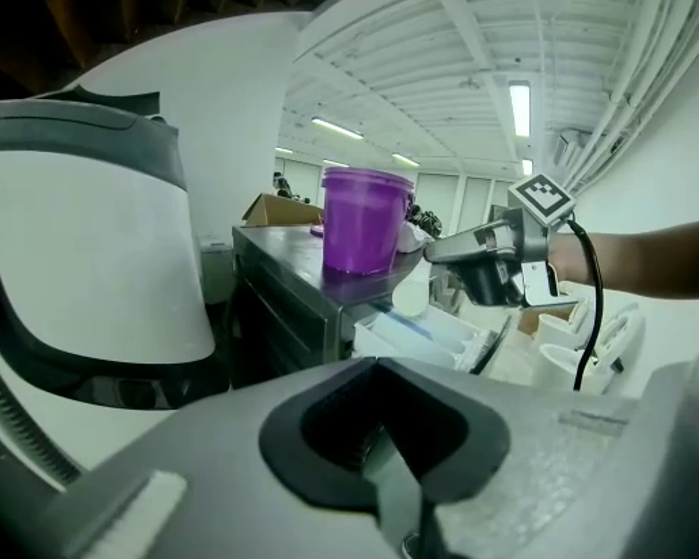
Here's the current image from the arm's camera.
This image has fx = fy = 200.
> What distance separates point (205, 262) from the camera? A rough figure will do. Tell me briefly.
About 937 millimetres from the camera.
> Straight-line distance, point (204, 372) to point (511, 143)? A rough figure will do. Tell me briefly.
Best guess: 4202 millimetres.
> Tell me how far into the scene point (277, 79) sits, measured from the camera. A rough figure will do. Tell me briefly.
Approximately 1094 millimetres.
> How far into the scene is point (204, 372), counting from the camera? A rough figure will do. Tell me briefly.
Somewhere near 315 millimetres.
> Please estimate how far point (205, 262) lies from point (235, 120). A rough figure will do. Tell me briefly.
Around 990 millimetres.
> How far does the camera sit from point (235, 120)? A rough figure will do. Tell me briefly.
Roughly 1068 millimetres from the viewpoint.
> Looking at this photo, would you say point (301, 348) is nearer to the camera than point (511, 143)?
Yes
